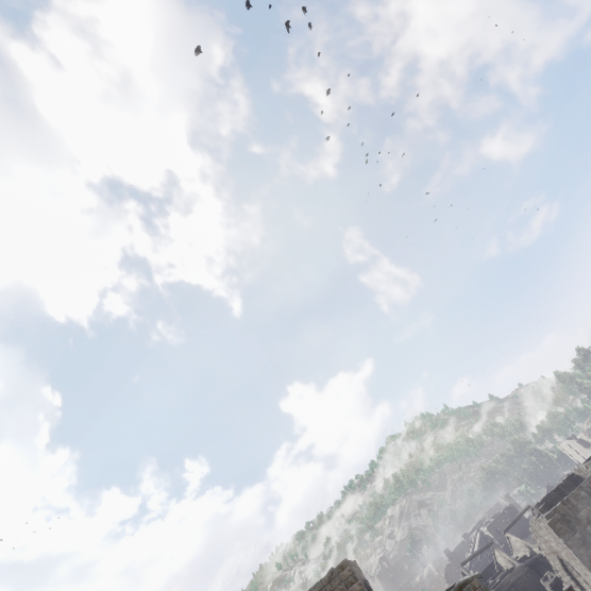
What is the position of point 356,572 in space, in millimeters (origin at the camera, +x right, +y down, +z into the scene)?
(4053, 17730, 20606)

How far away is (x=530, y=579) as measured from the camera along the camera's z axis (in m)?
33.2

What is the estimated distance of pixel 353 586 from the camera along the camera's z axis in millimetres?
18824

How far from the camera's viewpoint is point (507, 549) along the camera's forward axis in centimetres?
4910

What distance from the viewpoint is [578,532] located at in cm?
2339

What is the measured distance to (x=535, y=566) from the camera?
36.9 metres

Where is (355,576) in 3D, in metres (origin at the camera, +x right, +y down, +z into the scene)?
(3.70, 16.72, 19.13)

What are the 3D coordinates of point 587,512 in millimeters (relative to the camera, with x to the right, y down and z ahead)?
(22504, 16686, 23983)

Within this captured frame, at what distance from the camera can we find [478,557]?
51.2m

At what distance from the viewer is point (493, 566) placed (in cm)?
4023

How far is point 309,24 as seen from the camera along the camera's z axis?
192 feet

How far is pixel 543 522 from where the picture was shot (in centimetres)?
2461
